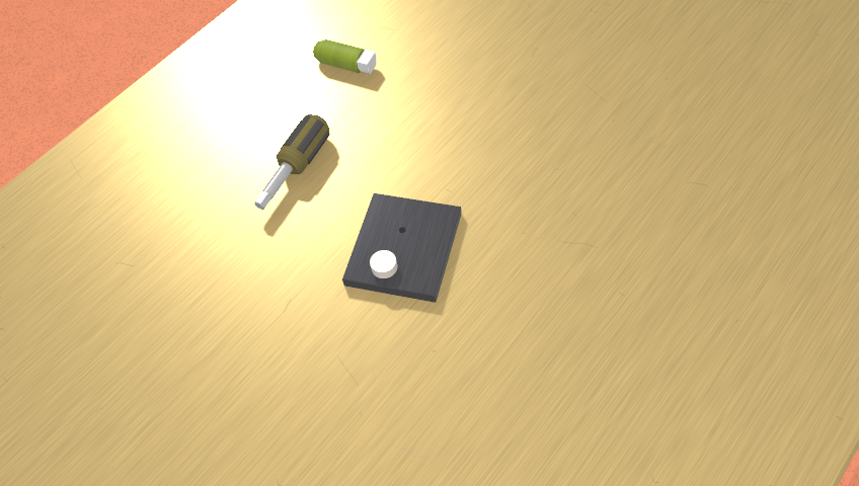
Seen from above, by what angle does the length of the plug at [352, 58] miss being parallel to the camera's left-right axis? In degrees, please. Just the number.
24
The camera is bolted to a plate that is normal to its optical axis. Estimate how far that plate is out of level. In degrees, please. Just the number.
34
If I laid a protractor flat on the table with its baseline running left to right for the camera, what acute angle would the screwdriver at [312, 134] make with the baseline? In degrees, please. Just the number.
64
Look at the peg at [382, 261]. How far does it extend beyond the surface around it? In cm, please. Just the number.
0.7
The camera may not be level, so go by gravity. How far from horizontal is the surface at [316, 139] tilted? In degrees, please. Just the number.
67
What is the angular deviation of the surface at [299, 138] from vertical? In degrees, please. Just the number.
83
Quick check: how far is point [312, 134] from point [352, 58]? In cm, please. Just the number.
8.1
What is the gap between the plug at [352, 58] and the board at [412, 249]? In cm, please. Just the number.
11.6
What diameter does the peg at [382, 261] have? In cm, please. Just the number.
1.7
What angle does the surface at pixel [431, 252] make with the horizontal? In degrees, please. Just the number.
0
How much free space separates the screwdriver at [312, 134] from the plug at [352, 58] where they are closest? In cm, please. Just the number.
5.9
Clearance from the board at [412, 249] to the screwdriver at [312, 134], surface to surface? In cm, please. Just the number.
5.3
